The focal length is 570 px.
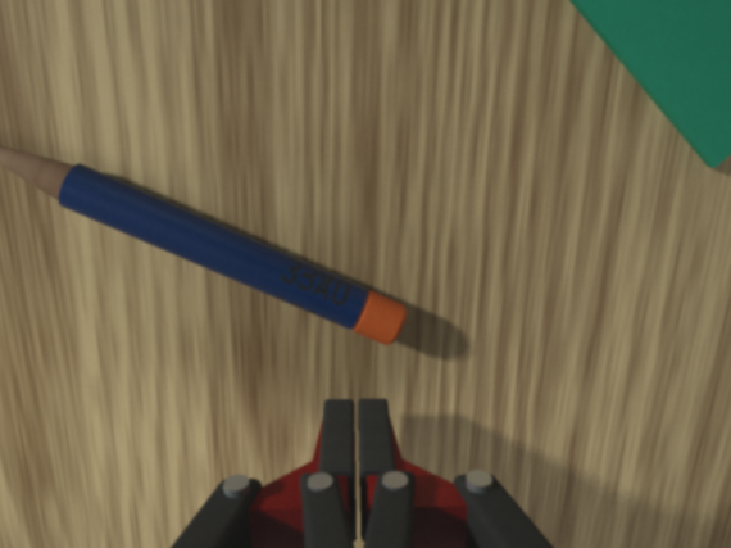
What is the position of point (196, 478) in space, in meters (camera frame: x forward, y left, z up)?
(0.150, 0.045, -0.055)

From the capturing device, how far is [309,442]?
0.483 ft

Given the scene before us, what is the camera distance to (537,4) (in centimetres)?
11.9

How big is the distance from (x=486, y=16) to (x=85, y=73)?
0.283 feet

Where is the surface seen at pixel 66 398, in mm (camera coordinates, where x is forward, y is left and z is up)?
(143, 77, -32)

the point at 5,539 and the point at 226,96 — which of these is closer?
the point at 226,96

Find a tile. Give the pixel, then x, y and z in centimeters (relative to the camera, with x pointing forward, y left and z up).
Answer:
(684, 46), at (11.9, -6.6, 4.7)

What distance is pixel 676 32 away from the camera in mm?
118

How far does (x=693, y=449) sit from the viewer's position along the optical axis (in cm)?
15.0

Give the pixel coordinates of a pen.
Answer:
(204, 243)

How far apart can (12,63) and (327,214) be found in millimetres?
75

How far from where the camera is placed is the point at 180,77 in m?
0.121

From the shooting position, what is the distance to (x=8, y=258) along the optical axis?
0.433 feet

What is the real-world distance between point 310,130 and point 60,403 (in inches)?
3.72

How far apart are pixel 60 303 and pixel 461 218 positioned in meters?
0.098

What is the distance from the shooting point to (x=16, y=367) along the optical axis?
0.140 m

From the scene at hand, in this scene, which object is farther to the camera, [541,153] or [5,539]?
[5,539]

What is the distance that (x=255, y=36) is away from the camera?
4.70 inches
